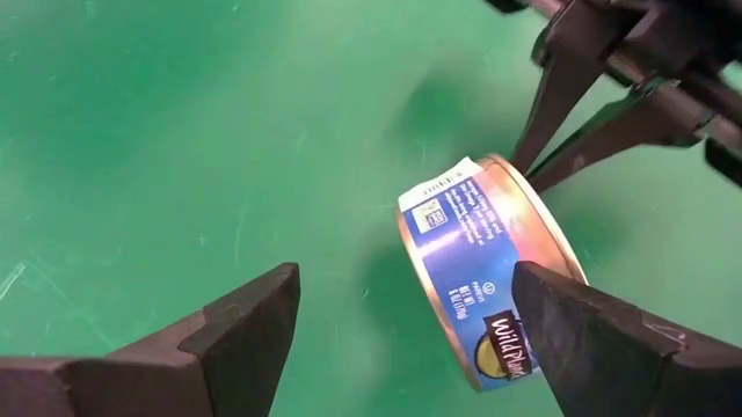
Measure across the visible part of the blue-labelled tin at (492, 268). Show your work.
Physical size ~ 4.4 cm
Opposite edges: (428, 299), (563, 234)
Size in the image = sqrt((563 - 428)**2 + (299 - 234)**2) = 150 px
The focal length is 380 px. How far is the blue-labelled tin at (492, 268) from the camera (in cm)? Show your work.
Depth = focal length * physical size / size in the image = 380 * 4.4 / 150 = 11.1 cm
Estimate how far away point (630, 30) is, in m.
0.14
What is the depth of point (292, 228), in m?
0.19
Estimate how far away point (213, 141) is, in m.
0.20
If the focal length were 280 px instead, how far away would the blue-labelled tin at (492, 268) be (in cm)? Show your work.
Depth = focal length * physical size / size in the image = 280 * 4.4 / 150 = 8.2 cm
